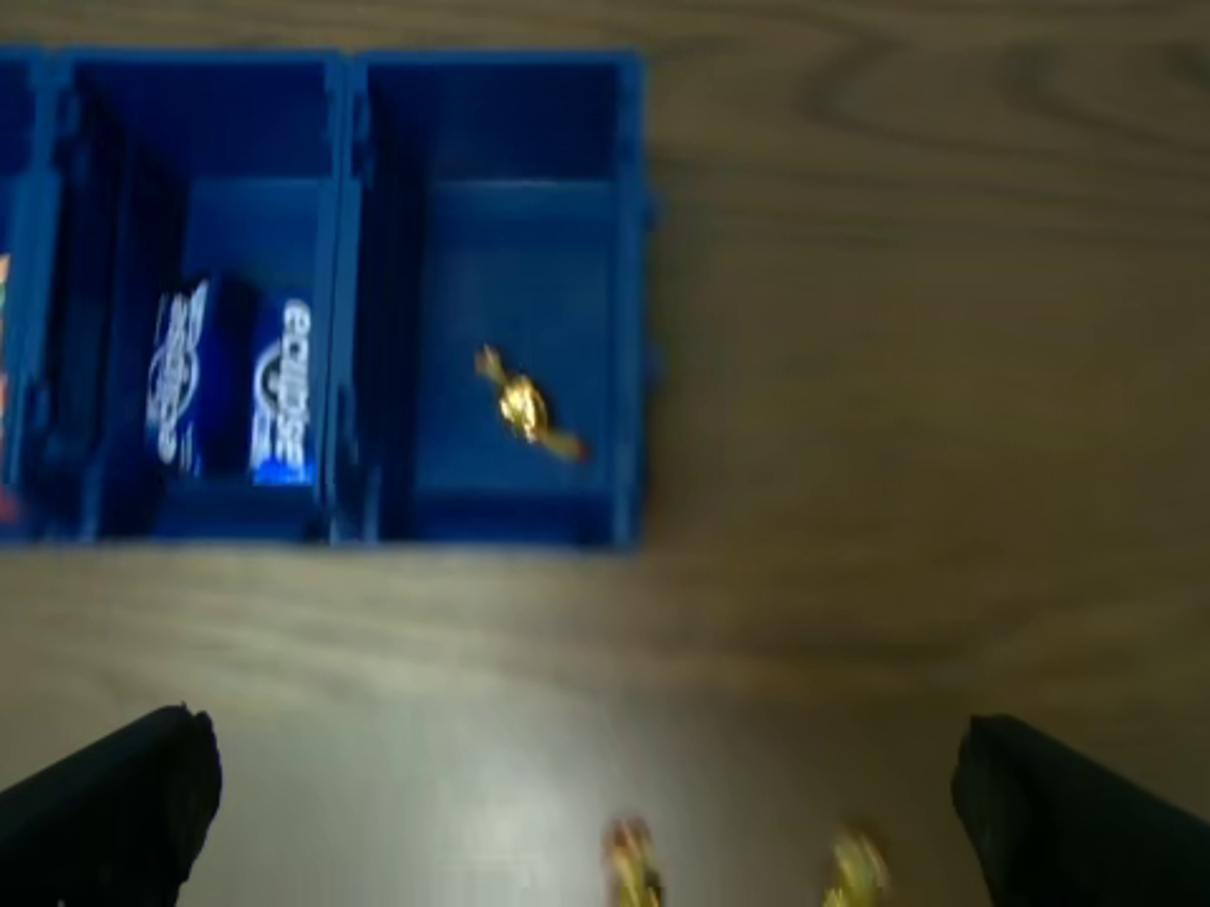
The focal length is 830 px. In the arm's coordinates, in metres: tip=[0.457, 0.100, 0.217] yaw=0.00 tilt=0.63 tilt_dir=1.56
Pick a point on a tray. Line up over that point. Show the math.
Tray: pixel (631, 303)
Spot straight below the gripper: (593, 617)
Error right in the image: about 0.009 m
Error up in the image: about 0.102 m
Image right, in the arm's axes = (cos(yaw), sin(yaw)) = (cos(0.00), sin(0.00)) = (1.000, 0.000)
Image up, in the arm's axes = (-sin(yaw), cos(yaw)) = (0.000, 1.000)
Move = error right * image right + error up * image up = 0.009 * (1.000, 0.000) + 0.102 * (0.000, 1.000) = (0.009, 0.102) m
Goal = tip + move = (0.457, 0.100) + (0.009, 0.102) = (0.466, 0.202) m
Length of the move = sqrt(0.009^2 + 0.102^2) = 0.102 m
Already lined up (within 0.02 m)? 0.102 >= 0.02, so no
